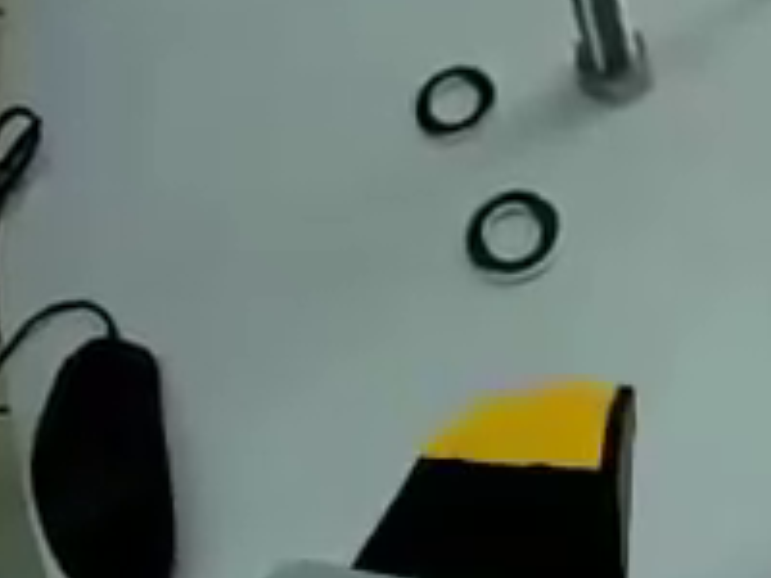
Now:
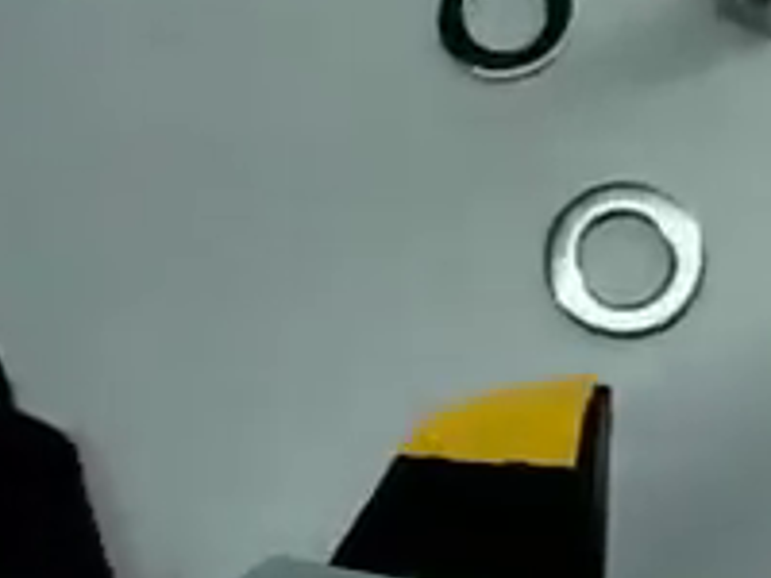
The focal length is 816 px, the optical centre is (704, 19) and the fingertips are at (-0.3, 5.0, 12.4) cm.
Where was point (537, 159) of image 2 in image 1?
[467, 184]
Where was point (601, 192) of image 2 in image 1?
[504, 199]
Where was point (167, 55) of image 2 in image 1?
[237, 141]
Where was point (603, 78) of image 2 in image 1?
[510, 134]
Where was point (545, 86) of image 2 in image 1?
[475, 141]
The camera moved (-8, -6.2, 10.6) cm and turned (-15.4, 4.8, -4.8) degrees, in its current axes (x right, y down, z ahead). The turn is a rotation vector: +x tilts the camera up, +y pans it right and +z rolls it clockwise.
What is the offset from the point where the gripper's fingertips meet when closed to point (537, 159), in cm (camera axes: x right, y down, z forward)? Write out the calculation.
Match in image 1: (467, 184)
Lens distortion: small
Corrected for the turn = (467, 184) rotated by (15.4, -4.8, 4.8) degrees = (391, -60)
Shift in y = -60 - 159 = -219 px
Pixels from centre = -60 - 19 = -79 px
Depth = (focal length × move down - pixels from centre × move ahead) / shift = (816 × (-6.2) - (-79) × 10.6) / (-219) = (-5059.2 - (-837.4)) / (-219) = -4221.8 / (-219) = 19.3 cm
Right of the camera = (x - centre x) × depth / focal length = (537 - 704) × 19.3 / 816 = -3.9 cm
Down from the camera = (y - centre y) × depth / focal length = (159 - 19) × 19.3 / 816 = 3.3 cm
Offset = (right, down, depth) - fingertips = (-3.9, 3.3, 19.3) - (-0.3, 5.0, 12.4) = (-3.6, -1.7, 6.9) cm
Is that point where the fingertips would close? no
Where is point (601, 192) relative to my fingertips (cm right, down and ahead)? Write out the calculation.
Match in image 1: (504, 199)
Lens distortion: small
Corrected for the turn = (504, 199) rotated by (15.4, -4.8, 4.8) degrees = (429, -42)
Shift in y = -42 - 192 = -234 px
Pixels from centre = -42 - 19 = -61 px
Depth = (focal length × move down - pixels from centre × move ahead) / shift = (816 × (-6.2) - (-61) × 10.6) / (-234) = (-5059.2 - (-646.6)) / (-234) = -4412.6 / (-234) = 18.9 cm
Right of the camera = (x - centre x) × depth / focal length = (601 - 704) × 18.9 / 816 = -2.4 cm
Down from the camera = (y - centre y) × depth / focal length = (192 - 19) × 18.9 / 816 = 4.0 cm
Offset = (right, down, depth) - fingertips = (-2.4, 4.0, 18.9) - (-0.3, 5.0, 12.4) = (-2.1, -1.0, 6.5) cm
Is that point where the fingertips would close? no
